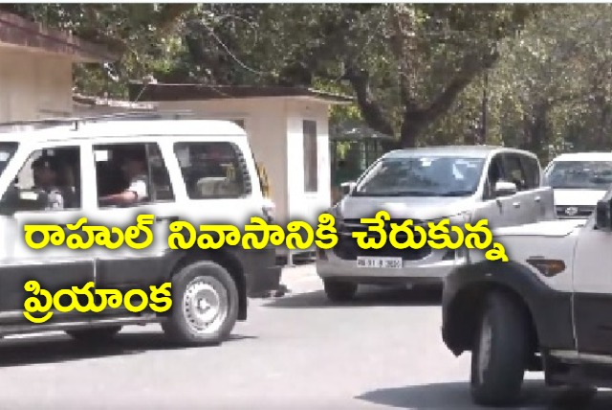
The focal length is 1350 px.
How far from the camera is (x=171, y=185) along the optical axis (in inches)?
486

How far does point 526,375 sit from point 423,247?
5237 millimetres

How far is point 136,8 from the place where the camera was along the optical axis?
64.9 ft

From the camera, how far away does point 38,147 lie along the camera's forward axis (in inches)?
456

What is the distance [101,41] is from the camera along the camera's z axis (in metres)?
20.0

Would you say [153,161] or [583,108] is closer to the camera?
[153,161]

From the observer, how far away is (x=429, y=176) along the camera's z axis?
16.9 metres

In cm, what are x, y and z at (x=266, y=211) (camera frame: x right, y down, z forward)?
(-38, 6, 1304)

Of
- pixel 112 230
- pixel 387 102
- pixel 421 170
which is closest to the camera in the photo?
pixel 112 230

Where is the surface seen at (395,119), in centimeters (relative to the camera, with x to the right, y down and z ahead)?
(243, -233, 3672)

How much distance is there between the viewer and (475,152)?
17.6 metres

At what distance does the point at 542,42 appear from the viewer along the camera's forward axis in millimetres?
43781

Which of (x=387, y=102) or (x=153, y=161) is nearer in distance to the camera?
(x=153, y=161)

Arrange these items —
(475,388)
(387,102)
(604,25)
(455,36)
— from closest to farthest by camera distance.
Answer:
(475,388)
(455,36)
(387,102)
(604,25)

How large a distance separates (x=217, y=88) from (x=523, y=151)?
20.0 feet

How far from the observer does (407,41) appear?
89.9 feet

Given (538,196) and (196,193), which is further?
(538,196)

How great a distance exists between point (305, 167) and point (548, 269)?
590 inches

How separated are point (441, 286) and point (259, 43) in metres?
12.2

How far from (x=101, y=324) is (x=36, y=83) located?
26.1 ft

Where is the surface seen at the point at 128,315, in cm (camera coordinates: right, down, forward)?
(-157, 98, 1195)

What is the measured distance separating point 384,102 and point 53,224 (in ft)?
81.7

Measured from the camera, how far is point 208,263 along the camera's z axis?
41.0ft
